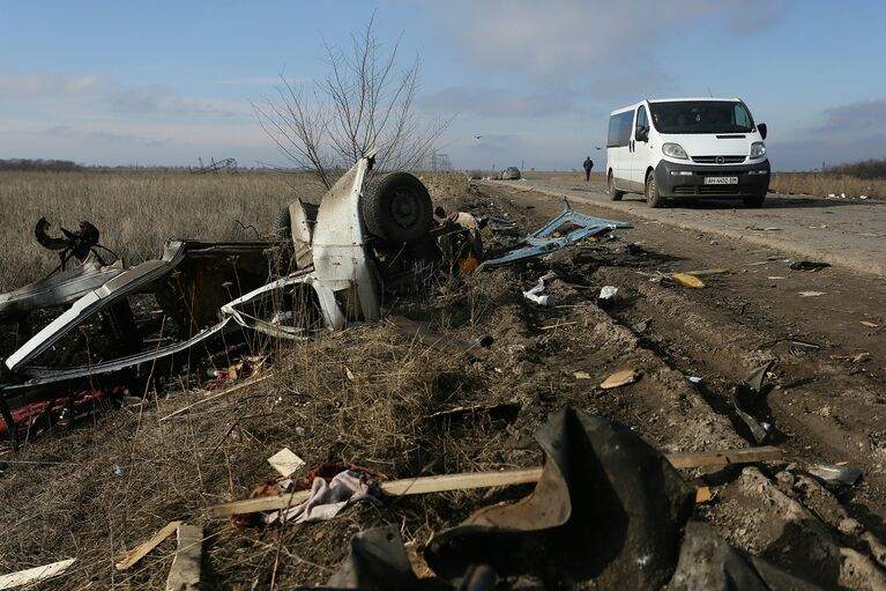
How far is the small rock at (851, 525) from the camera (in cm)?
239.6
